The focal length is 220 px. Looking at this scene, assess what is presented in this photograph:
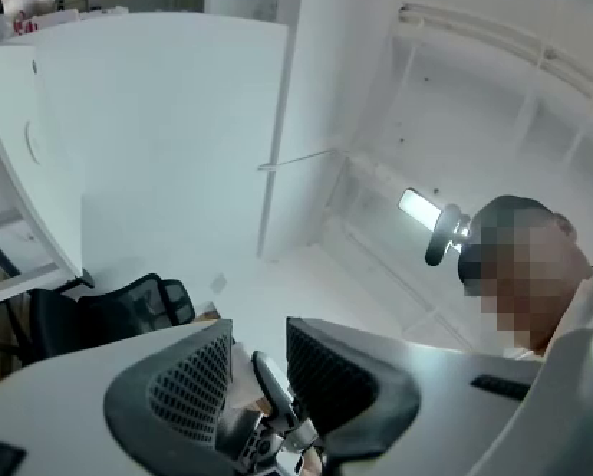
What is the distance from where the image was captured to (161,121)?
97.5cm

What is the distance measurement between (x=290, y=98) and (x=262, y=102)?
0.766ft

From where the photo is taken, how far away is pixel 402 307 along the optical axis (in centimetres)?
258.9

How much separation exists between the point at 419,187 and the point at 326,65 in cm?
157.6

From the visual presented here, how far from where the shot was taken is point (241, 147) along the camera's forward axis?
148.5cm

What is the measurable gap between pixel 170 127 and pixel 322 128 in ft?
4.443

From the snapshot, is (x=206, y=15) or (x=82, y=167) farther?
(x=82, y=167)

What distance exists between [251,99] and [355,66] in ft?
3.602

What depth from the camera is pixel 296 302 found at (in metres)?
2.587

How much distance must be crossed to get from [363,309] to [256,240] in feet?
5.252

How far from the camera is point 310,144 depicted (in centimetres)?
190.8

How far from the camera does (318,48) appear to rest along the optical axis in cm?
124.9

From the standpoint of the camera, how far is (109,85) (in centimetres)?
66.2

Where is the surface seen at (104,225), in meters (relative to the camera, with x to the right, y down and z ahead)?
(-1.268, -0.052, 1.108)

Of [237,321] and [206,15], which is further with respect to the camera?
[237,321]

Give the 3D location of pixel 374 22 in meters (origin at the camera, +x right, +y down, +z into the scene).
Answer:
(0.772, -1.861, 1.356)

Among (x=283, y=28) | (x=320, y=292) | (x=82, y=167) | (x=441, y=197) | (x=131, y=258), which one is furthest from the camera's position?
(x=320, y=292)

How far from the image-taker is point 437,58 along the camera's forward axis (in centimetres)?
151.4

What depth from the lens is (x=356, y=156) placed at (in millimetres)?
2408

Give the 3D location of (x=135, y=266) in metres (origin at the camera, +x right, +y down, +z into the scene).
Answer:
(-1.317, 0.274, 1.511)

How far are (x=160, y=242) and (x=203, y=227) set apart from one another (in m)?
0.385

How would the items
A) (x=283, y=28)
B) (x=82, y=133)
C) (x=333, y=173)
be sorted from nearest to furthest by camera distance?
(x=82, y=133) → (x=283, y=28) → (x=333, y=173)

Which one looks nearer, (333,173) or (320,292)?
(333,173)
